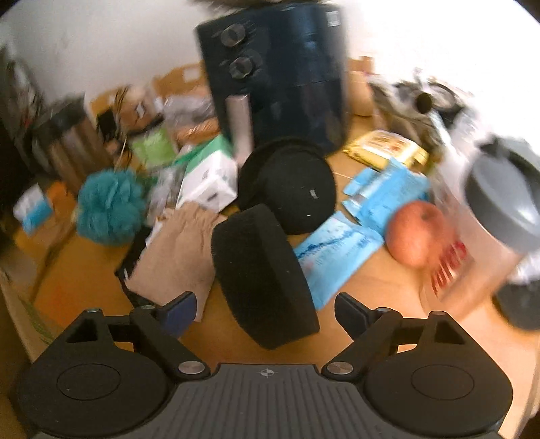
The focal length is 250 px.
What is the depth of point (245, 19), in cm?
25.8
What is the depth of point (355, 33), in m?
0.474
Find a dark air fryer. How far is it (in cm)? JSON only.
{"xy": [284, 55], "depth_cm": 29.4}
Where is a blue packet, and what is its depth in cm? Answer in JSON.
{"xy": [330, 255], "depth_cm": 29.2}
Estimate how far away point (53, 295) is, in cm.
34.0
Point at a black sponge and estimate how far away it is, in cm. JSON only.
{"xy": [287, 176], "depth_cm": 31.1}
